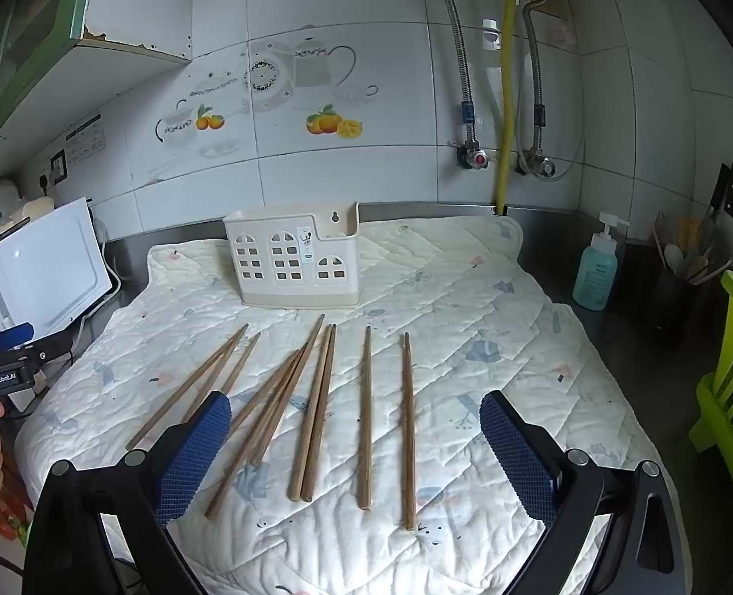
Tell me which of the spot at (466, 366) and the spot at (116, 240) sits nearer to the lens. spot at (466, 366)
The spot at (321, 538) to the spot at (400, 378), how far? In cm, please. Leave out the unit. 18.3
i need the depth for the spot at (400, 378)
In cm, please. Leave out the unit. 31.4
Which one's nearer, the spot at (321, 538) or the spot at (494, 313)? spot at (321, 538)
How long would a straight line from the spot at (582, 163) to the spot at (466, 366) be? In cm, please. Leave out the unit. 52.6
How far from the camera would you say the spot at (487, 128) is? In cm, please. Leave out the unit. 47.7
